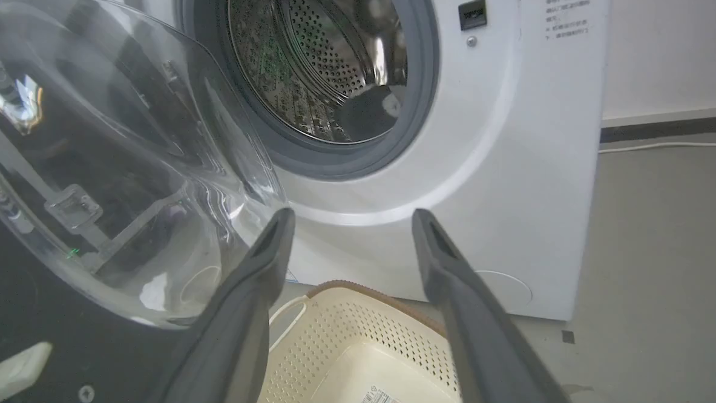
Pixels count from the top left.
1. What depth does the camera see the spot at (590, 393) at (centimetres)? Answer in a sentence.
I'd estimate 41.4 cm.
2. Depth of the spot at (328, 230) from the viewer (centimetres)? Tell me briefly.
52.3 cm, roughly.
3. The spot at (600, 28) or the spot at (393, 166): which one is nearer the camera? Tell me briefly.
The spot at (600, 28), it seems.
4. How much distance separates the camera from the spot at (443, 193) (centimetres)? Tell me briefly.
38.5 cm or so.
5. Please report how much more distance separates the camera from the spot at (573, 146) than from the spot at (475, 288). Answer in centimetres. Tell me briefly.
By about 20.6 cm.
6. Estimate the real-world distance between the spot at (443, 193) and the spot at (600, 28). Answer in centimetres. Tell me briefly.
Estimated: 21.7 cm.
